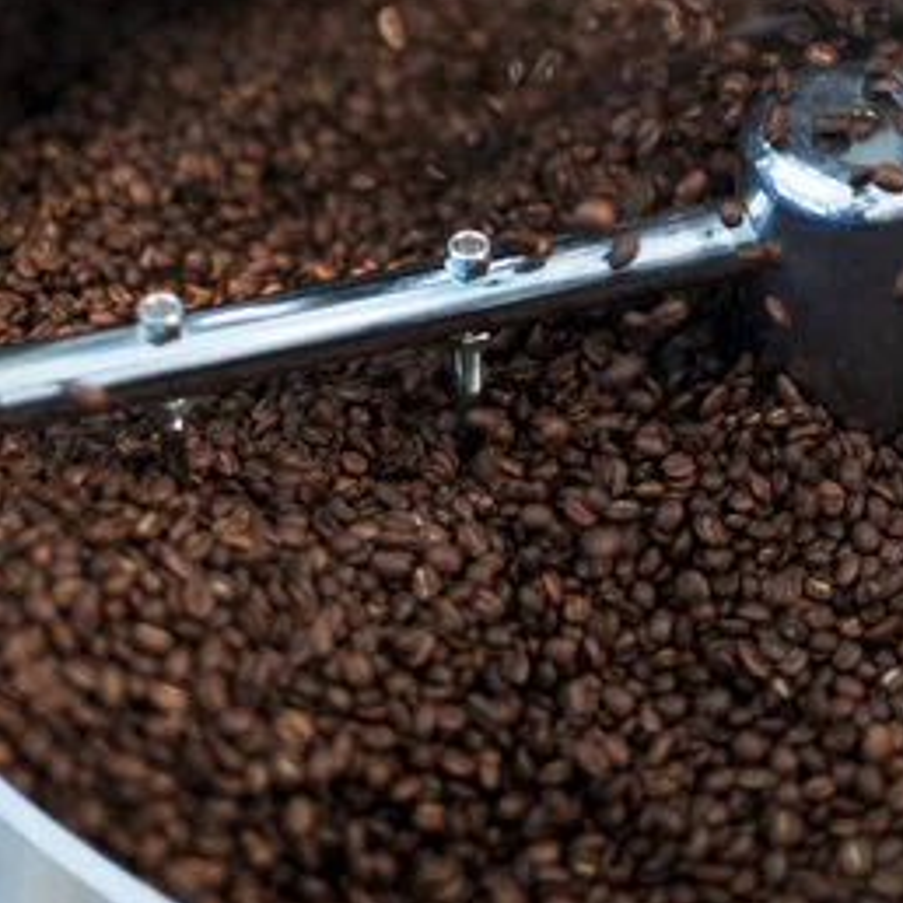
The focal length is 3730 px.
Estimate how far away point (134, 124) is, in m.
1.185
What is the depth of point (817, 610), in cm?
99.2
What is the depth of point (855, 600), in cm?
99.7
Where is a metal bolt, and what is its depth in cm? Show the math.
Position in the image: (166, 334)
Edges: (159, 292), (183, 481)
Apparent size = √((183 - 159)² + (481 - 292)²) = 191 px
Physical size ≈ 4.7 cm
Distance = focal length · physical size / apparent size = 3730 · 4.7 / 191 = 91.8 cm
